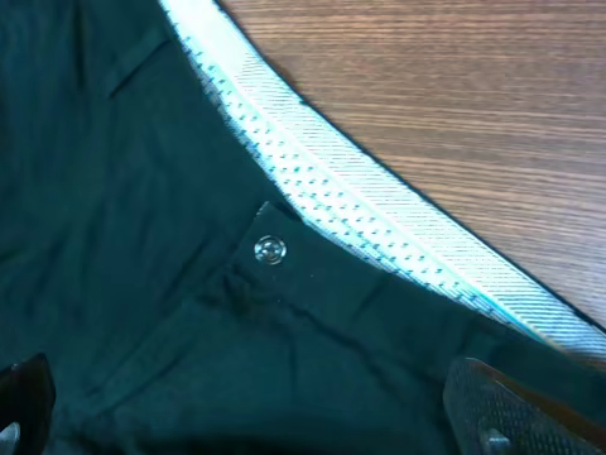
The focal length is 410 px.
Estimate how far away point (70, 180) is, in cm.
24.6
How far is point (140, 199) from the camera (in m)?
0.24
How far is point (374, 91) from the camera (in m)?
0.20
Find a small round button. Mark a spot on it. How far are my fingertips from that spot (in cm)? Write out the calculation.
Where the fingertips would meet: at (257, 376), depth: about 9.5 cm
Small round button: at (269, 248), depth: about 21.9 cm
Forward = object depth - fingertip depth = 21.9 - 9.5 = 12.4 cm
Right of the fingertips: about 0.6 cm
Down from the fingertips: about -2.3 cm
Straight-line distance = sqrt(forward^2 + right^2 + down^2) = sqrt(12.4^2 + 0.6^2 + (-2.3)^2) = 12.6 cm
